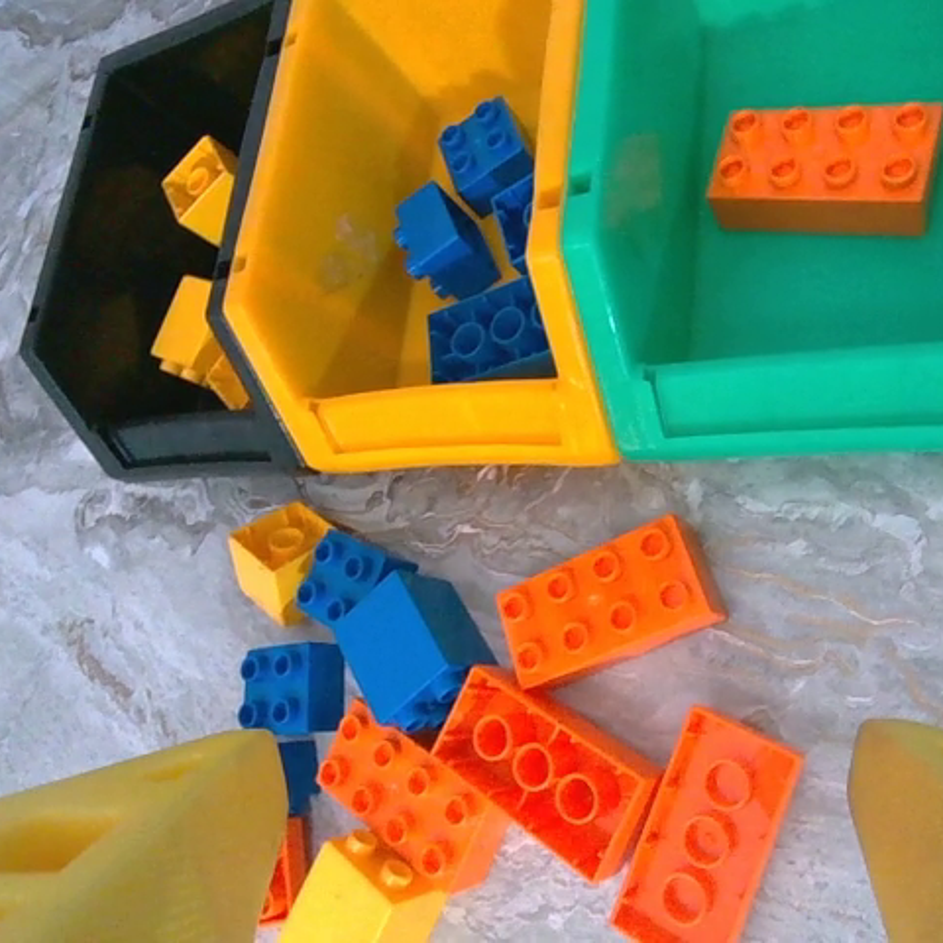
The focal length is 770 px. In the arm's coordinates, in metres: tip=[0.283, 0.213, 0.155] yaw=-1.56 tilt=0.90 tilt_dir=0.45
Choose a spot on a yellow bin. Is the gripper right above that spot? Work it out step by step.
Yellow bin: pixel (350, 236)
Going straight down, the gripper lands at: (808, 747)
Error right in the image ≈ -0.132 m
Error up in the image ≈ 0.182 m
Image right, in the arm's axes = (cos(yaw), sin(yaw)) = (cos(-1.56), sin(-1.56)) = (0.011, -1.000)
Image up, in the arm's axes = (-sin(yaw), cos(yaw)) = (1.000, 0.011)
Move = error right · image right + error up · image up = -0.132 · (0.011, -1.000) + 0.182 · (1.000, 0.011) = (0.181, 0.134) m
Target = tip + move = (0.283, 0.213) + (0.181, 0.134) = (0.464, 0.347) m
Length of the move = √(0.181² + 0.134²) = 0.225 m
Lined up (within 0.02 m)? 0.225 ≥ 0.02, so no
